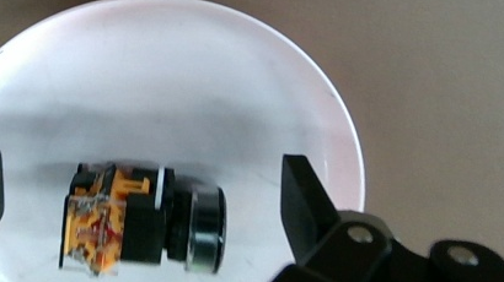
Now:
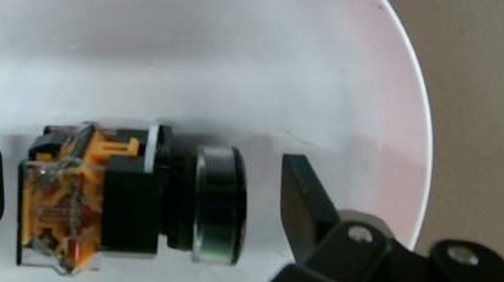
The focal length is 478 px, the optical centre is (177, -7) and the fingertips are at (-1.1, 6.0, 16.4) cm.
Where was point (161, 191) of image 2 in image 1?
[165, 221]
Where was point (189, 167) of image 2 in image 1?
[186, 202]
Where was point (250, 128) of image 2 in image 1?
[231, 170]
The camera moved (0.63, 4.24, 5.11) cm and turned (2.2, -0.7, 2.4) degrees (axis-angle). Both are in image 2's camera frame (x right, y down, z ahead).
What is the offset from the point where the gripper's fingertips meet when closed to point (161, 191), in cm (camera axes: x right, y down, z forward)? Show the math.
Match in image 1: (165, 221)
Lens distortion: small
Corrected for the turn = (165, 221) rotated by (-2.2, 0.7, -2.4) degrees = (181, 244)
Shift in y = 244 - 191 = 53 px
Pixels from centre = 244 - (-7) = 251 px
Depth = (focal length × move down - pixels from centre × move ahead) / shift = (478 × 4.24 - 251 × 5.11) / 53 = (2026.72 - 1282.61) / 53 = 744.11 / 53 = 14.0 cm
Right of the camera = (x - centre x) × depth / focal length = (161 - 177) × 14.0 / 478 = -0.5 cm
Down from the camera = (y - centre y) × depth / focal length = (191 - (-7)) × 14.0 / 478 = 5.8 cm
From the fingertips = (right, down, depth) - fingertips = (-0.5, 5.8, 14.0) - (-1.1, 6.0, 16.4) = (0.6, -0.2, -2.4) cm
Would the fingertips close on that exact spot? yes
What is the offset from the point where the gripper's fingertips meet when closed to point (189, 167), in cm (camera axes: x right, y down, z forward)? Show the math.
Match in image 1: (186, 202)
Lens distortion: small
Corrected for the turn = (186, 202) rotated by (-2.2, 0.7, -2.4) degrees = (201, 224)
Shift in y = 224 - 167 = 57 px
Pixels from centre = 224 - (-7) = 231 px
Depth = (focal length × move down - pixels from centre × move ahead) / shift = (478 × 4.24 - 231 × 5.11) / 57 = (2026.72 - 1180.41) / 57 = 846.31 / 57 = 14.8 cm
Right of the camera = (x - centre x) × depth / focal length = (189 - 177) × 14.8 / 478 = 0.4 cm
Down from the camera = (y - centre y) × depth / focal length = (167 - (-7)) × 14.8 / 478 = 5.4 cm
From the fingertips = (right, down, depth) - fingertips = (0.4, 5.4, 14.8) - (-1.1, 6.0, 16.4) = (1.5, -0.6, -1.6) cm
Would the fingertips close on that exact spot? yes
